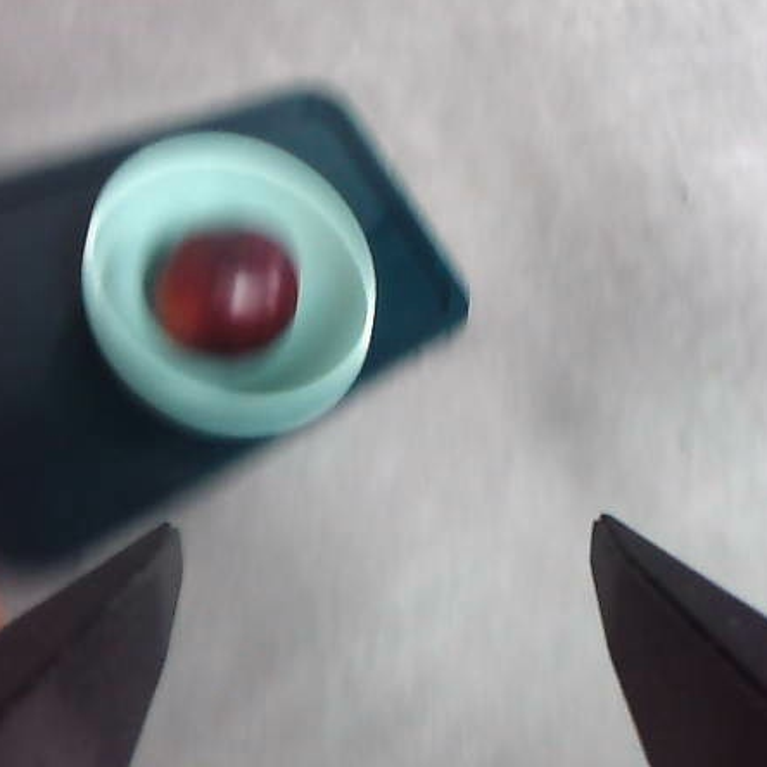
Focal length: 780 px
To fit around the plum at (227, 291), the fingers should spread 6.1 cm.
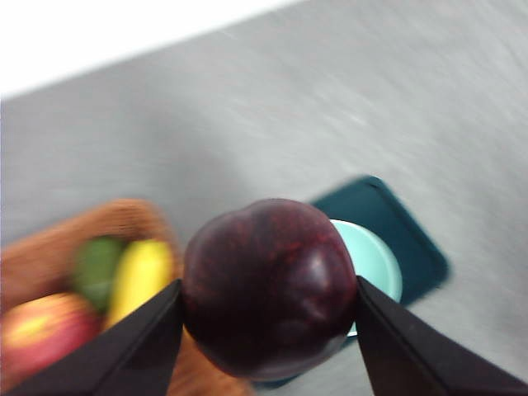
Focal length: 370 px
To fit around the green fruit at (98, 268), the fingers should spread 4.0 cm.
